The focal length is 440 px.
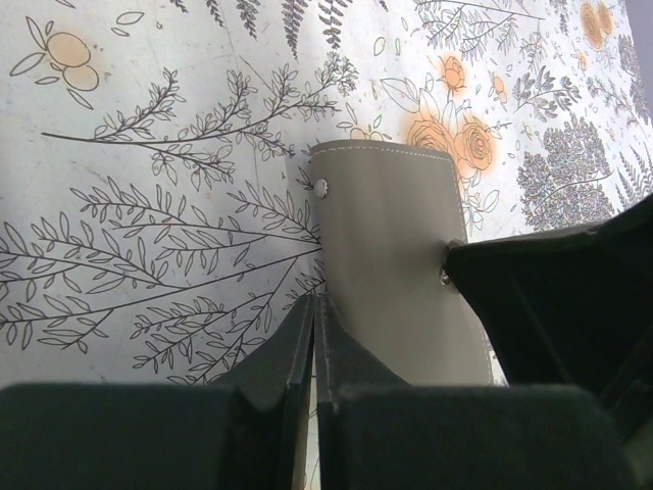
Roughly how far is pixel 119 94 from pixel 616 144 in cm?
39.6

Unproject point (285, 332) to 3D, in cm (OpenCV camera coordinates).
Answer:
(-1.0, 2.1, 10.7)

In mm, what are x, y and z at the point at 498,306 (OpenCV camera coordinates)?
(57, 21, 146)

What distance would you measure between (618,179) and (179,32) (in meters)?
0.366

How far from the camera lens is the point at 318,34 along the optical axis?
175 millimetres

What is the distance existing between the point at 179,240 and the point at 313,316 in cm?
4.6

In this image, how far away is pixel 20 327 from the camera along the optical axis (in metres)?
0.102

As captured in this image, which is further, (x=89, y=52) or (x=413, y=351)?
(x=413, y=351)

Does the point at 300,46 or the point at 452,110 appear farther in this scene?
the point at 452,110

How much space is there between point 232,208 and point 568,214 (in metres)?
0.246

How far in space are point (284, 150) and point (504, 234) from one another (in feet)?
0.470

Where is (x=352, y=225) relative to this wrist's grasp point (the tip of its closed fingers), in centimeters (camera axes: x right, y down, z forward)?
(1.3, -2.7, 0.4)

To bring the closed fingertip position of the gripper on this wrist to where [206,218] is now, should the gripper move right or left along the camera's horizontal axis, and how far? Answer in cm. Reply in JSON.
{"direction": "left", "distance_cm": 3.3}

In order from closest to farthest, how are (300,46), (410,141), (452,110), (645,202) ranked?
(645,202)
(300,46)
(410,141)
(452,110)

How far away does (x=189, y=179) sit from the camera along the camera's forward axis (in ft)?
0.436

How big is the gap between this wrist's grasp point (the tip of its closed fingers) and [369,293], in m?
0.020

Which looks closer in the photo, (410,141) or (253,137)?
(253,137)

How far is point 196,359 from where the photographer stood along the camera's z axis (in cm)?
12.6

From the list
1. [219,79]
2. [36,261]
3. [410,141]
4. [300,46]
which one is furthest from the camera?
[410,141]

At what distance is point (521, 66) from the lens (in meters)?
0.282

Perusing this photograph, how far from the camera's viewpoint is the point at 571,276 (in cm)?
11.5

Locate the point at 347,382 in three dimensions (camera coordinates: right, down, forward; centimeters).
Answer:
(0.4, 2.5, 7.8)

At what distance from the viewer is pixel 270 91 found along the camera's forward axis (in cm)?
15.7

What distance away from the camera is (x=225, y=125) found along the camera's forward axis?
0.144 meters

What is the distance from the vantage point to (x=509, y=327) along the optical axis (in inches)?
5.63

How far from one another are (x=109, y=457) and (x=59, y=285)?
9.4 cm

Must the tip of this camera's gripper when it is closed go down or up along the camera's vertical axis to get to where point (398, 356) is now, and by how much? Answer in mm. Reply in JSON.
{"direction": "down", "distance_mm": 20}
